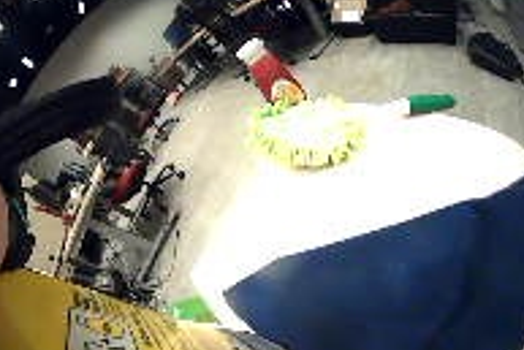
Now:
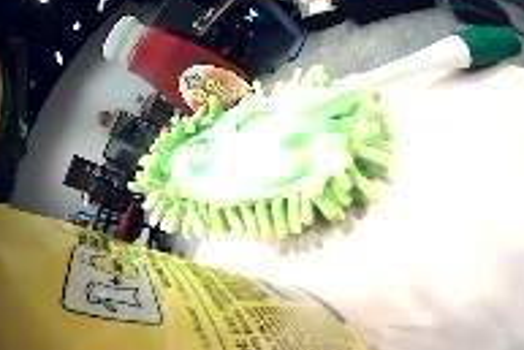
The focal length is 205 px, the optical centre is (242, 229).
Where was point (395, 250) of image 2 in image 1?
[363, 177]
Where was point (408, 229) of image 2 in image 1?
[368, 171]
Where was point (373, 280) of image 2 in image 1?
[354, 186]
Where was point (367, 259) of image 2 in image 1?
[353, 180]
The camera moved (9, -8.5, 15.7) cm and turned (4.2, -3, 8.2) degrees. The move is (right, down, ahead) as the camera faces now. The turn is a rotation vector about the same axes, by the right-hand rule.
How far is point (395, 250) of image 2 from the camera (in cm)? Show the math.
Same point in image 1: (363, 177)
Lens distortion: too large to triangulate
Depth by eye ≈ 8.2 cm
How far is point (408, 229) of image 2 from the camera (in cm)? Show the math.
Same point in image 1: (368, 171)
Lens distortion: too large to triangulate
Depth by eye ≈ 8.0 cm
